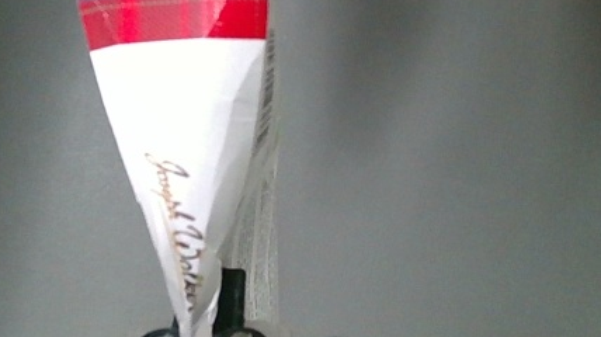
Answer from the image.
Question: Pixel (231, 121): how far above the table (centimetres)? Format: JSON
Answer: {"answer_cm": 41.2}

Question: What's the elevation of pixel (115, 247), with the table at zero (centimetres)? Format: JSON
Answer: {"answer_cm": 0.0}

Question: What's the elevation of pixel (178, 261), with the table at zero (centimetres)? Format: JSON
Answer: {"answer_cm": 41.7}

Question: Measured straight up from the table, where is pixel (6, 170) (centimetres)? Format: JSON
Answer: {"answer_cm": 0.0}

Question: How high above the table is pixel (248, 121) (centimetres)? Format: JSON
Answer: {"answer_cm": 41.1}

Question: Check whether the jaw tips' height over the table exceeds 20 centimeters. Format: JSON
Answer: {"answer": true}

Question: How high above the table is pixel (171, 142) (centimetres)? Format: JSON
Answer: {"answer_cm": 41.4}

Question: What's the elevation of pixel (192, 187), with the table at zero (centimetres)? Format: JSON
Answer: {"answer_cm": 41.5}

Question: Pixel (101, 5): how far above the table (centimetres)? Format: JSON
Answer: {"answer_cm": 40.6}

